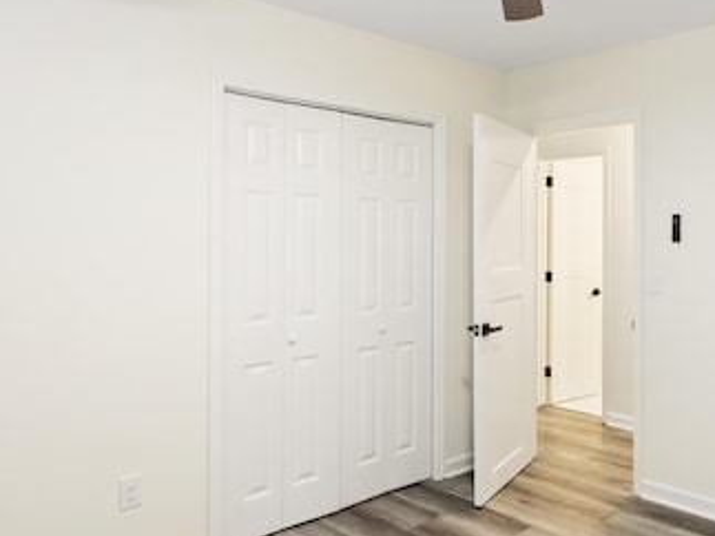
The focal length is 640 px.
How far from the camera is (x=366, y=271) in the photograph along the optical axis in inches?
135

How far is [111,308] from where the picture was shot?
2709 mm

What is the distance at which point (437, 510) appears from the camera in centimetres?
329

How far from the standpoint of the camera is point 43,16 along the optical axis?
8.34ft

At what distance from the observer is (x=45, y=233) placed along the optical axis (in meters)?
2.57

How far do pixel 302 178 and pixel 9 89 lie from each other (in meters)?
1.16

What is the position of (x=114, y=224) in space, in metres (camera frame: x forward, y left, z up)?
(2.70, 0.89, 0.17)

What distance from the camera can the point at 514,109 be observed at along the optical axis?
3905mm

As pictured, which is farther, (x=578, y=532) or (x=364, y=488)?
(x=364, y=488)

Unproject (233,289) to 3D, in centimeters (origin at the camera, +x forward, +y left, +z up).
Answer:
(303, 51, -9)

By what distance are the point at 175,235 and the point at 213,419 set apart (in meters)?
0.79

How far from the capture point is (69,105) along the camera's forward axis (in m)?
2.60

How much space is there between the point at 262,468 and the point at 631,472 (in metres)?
2.10

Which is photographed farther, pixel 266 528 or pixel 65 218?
pixel 266 528

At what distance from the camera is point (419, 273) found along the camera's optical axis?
142 inches

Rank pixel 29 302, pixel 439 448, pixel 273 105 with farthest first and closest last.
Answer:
pixel 439 448, pixel 273 105, pixel 29 302

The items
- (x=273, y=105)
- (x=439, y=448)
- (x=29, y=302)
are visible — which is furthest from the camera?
(x=439, y=448)

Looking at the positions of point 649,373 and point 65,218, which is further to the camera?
point 649,373

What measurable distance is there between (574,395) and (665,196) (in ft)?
8.80

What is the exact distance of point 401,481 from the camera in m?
3.61

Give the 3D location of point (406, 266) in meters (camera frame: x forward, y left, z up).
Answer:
(3.57, -0.29, 0.01)

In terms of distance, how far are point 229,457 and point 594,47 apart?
274 centimetres

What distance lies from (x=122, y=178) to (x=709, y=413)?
2.83m
